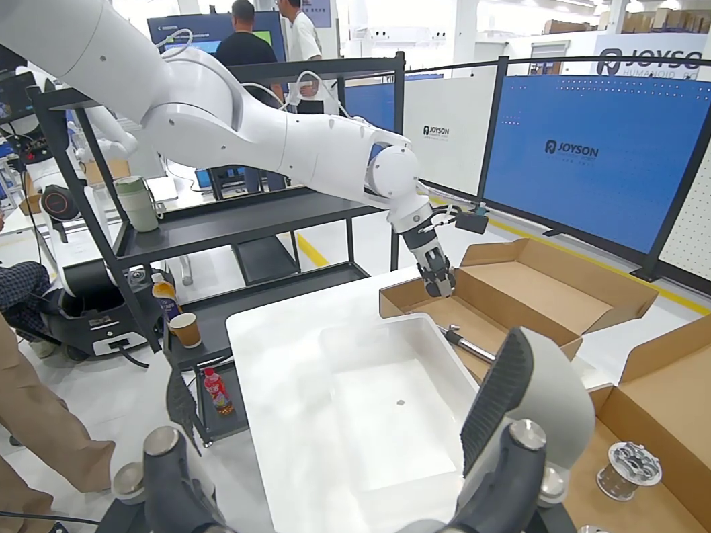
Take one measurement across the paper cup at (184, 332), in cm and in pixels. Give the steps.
Real size: about 11.7 cm
Endpoints: (180, 314), (188, 347)
Size in the image = sqrt((188 - 180)^2 + (347 - 314)^2) = 34 px
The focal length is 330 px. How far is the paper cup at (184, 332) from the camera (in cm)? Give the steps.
Depth = focal length * real size / size in the image = 330 * 11.7 / 34 = 113.6 cm
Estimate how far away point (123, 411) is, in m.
1.406
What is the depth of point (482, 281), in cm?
70.0
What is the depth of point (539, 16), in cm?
392.3
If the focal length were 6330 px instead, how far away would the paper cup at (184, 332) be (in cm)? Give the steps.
Depth = focal length * real size / size in the image = 6330 * 11.7 / 34 = 2178.3 cm
